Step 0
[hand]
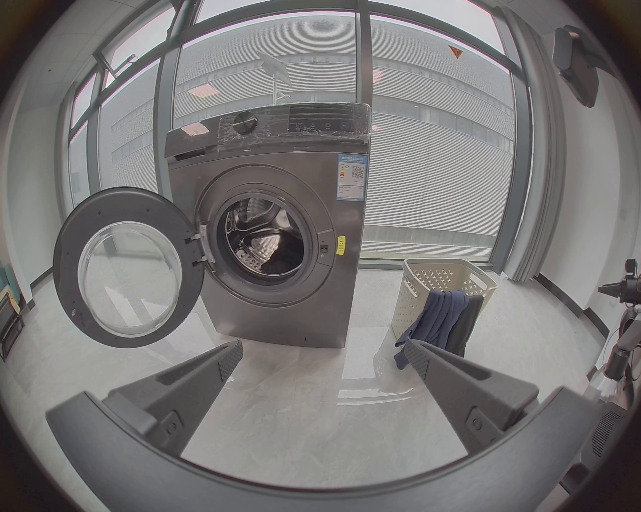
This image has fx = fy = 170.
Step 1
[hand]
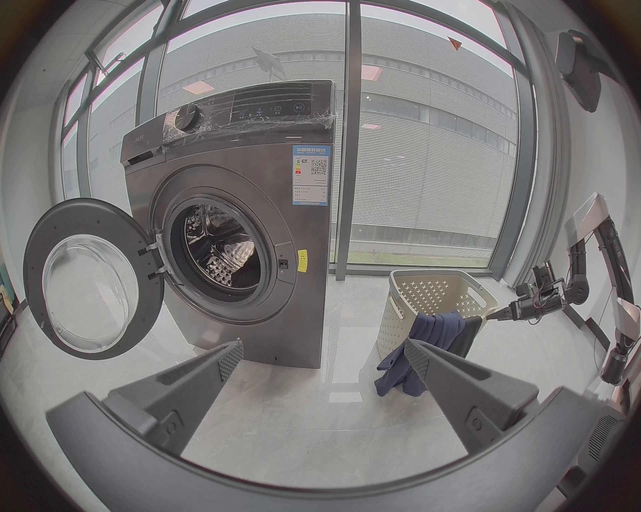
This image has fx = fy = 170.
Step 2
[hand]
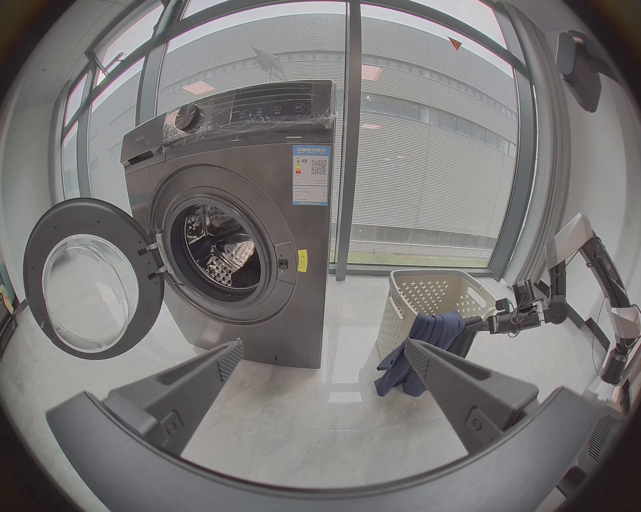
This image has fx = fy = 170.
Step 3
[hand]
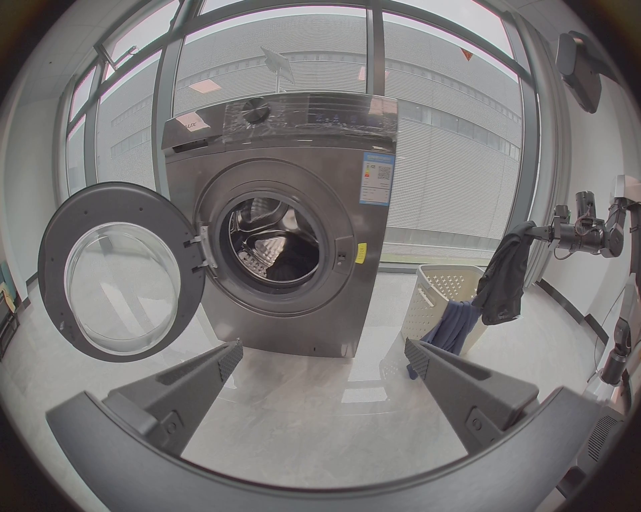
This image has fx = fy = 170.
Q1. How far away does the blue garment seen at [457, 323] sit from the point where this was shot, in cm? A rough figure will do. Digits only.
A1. 43

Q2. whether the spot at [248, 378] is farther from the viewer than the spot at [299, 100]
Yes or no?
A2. Yes

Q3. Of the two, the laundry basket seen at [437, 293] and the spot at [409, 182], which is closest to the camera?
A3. laundry basket seen at [437, 293]

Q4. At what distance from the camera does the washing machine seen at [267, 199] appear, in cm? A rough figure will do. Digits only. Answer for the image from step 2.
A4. 33

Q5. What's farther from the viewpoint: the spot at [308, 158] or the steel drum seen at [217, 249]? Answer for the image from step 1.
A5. steel drum seen at [217, 249]

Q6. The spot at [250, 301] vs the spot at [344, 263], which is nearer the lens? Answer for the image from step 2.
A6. spot at [250, 301]

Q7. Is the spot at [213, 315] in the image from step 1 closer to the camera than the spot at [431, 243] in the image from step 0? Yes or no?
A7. Yes

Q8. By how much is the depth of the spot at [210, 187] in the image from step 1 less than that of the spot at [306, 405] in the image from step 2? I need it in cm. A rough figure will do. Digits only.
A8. 15

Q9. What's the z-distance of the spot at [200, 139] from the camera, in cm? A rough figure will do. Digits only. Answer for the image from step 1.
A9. 26

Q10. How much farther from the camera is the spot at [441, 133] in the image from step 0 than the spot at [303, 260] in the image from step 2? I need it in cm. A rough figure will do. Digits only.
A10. 55

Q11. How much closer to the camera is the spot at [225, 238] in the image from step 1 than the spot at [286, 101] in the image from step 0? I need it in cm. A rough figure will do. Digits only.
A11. 17

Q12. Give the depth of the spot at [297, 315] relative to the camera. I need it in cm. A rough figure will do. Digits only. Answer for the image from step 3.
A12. 53

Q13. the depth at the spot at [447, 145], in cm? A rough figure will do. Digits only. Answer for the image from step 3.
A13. 92

